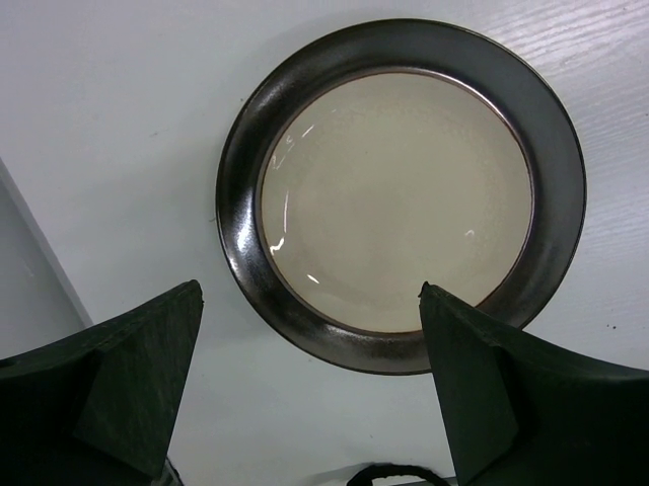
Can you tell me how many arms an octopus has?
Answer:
An octopus has eight arms.
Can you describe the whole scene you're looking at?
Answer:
I'm looking down at an empty plate with a cream centre and a dark, shiny rim, resting on a white surface. My two dark gripper fingers reach in from the lower corners, and part of a black, cord-like loop shows at the bottom edge. A grey area is visible at the left side.
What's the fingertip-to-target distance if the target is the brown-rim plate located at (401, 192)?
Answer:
14.0 cm, roughly.
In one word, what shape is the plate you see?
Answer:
Round
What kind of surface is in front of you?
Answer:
A white tabletop or similar flat surface
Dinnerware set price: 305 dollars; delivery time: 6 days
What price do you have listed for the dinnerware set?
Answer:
The dinnerware set is priced at 305 dollars.
